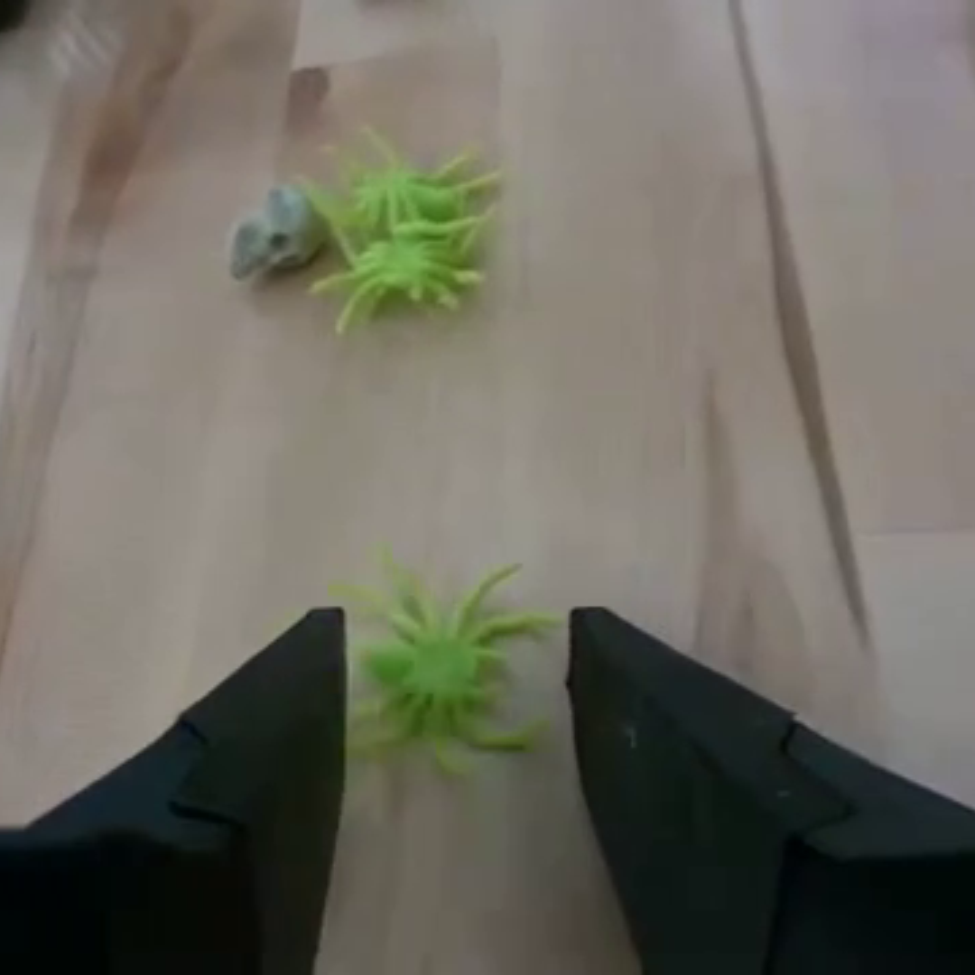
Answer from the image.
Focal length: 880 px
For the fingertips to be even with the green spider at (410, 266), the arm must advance 50 mm.
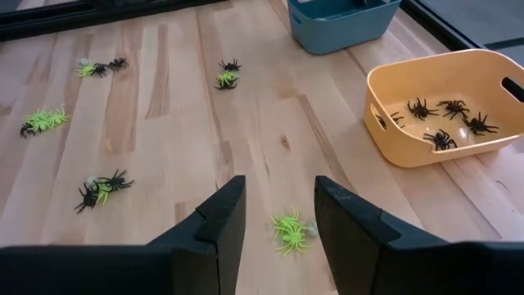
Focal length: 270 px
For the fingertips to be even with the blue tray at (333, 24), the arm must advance 284 mm.
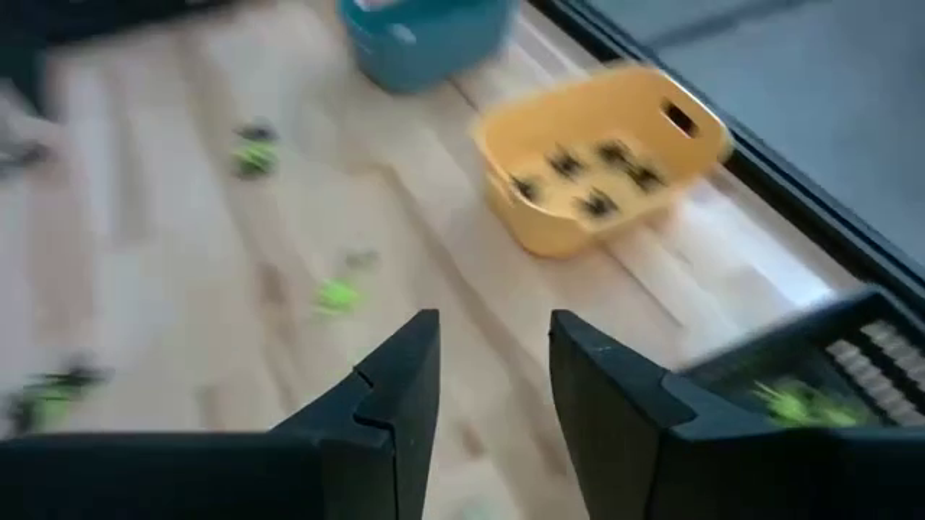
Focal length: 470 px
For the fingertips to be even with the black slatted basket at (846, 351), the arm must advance 132 mm.
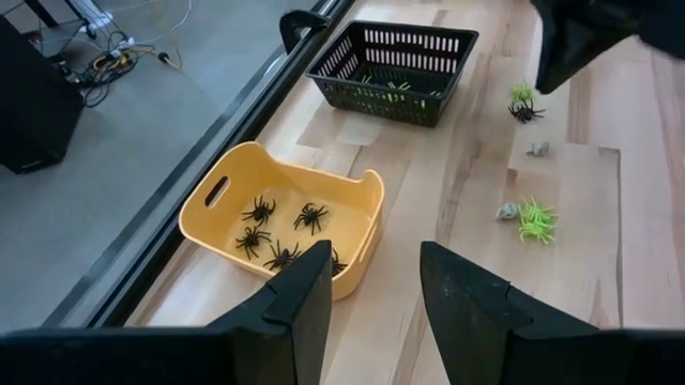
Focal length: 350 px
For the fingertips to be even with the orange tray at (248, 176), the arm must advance 218 mm.
